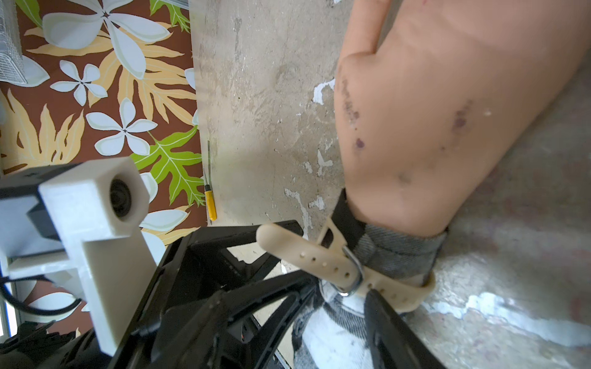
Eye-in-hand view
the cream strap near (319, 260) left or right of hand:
Right
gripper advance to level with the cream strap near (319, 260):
0.3in
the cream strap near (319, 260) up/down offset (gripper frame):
Up 0.6in
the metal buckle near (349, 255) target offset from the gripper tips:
Right 1.0in, up 0.6in and forward 0.4in
